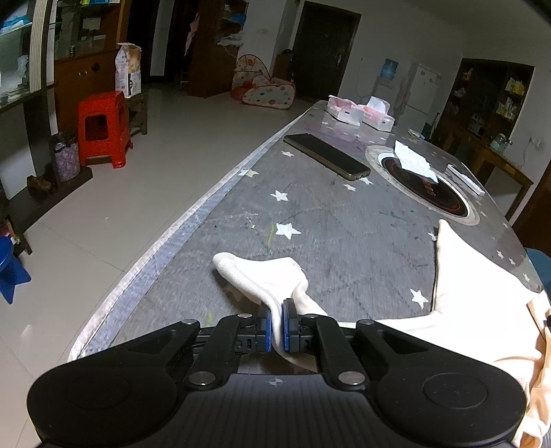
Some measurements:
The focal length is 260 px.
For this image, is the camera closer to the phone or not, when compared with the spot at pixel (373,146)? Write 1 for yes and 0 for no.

1

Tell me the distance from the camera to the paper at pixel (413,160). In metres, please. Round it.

Around 0.59 metres

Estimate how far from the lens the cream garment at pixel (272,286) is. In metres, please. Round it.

Around 0.17 metres

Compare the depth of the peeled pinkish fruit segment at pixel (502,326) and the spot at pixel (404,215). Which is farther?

No peeled pinkish fruit segment visible

